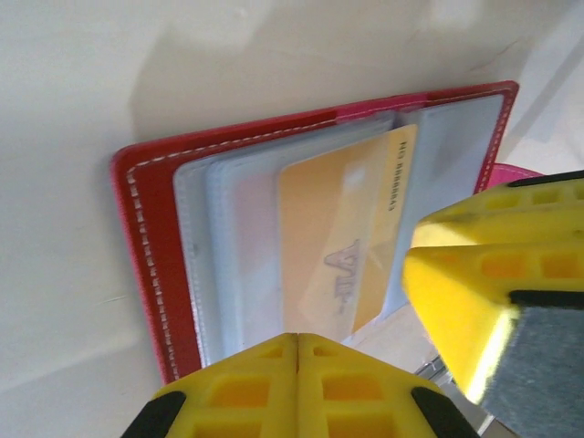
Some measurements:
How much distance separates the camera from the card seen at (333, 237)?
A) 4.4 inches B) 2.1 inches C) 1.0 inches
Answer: A
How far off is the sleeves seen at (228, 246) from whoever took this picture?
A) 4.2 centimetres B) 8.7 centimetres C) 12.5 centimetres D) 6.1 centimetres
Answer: B
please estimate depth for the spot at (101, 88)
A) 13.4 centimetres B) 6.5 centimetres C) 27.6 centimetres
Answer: B
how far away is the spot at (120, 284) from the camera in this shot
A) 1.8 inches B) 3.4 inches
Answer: B
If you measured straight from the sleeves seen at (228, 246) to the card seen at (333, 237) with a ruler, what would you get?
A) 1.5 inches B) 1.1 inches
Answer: A
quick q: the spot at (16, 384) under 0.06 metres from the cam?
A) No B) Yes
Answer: A
